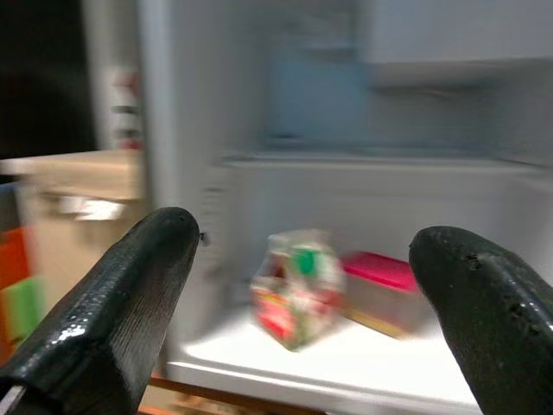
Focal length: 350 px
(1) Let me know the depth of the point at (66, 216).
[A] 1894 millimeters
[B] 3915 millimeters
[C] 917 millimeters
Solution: C
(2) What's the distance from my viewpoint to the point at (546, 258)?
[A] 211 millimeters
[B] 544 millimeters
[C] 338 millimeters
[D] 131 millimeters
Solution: C
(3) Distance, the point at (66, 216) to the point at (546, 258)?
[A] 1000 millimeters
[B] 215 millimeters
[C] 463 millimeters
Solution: A
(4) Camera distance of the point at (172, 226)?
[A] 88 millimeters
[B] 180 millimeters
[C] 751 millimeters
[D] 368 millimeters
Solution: A
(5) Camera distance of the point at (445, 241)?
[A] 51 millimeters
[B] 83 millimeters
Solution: B
